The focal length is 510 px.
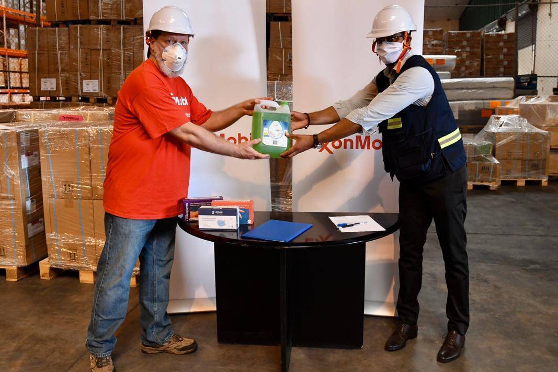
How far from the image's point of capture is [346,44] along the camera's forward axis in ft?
10.7

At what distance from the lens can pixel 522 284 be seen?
3.97m

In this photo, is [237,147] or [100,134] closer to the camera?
[237,147]

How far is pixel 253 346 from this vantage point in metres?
3.03

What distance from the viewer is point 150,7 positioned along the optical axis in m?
3.17

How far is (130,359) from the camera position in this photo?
9.48ft

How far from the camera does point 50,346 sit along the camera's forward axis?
10.0 ft

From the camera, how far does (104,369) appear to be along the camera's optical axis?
2.64m

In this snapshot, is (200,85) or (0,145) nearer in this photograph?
(200,85)

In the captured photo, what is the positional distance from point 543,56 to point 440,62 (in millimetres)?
5816

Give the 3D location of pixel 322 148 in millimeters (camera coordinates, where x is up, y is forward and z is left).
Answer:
(249, 3358, -288)

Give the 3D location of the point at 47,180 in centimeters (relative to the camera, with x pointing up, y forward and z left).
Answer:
(5, 403, 181)

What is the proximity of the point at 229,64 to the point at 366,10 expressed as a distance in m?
0.95

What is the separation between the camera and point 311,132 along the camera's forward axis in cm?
340

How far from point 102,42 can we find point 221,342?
15.0ft

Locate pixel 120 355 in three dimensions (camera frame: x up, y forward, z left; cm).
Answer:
(-97, 294, 90)

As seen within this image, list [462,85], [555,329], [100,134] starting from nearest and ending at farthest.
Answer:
1. [555,329]
2. [100,134]
3. [462,85]

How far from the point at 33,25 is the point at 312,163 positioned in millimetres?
12008

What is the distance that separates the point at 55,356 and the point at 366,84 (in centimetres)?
248

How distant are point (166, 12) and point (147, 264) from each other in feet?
4.38

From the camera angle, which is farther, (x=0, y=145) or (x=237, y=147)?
(x=0, y=145)

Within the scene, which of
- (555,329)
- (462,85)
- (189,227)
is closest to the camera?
(189,227)

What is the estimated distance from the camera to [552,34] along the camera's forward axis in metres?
12.9
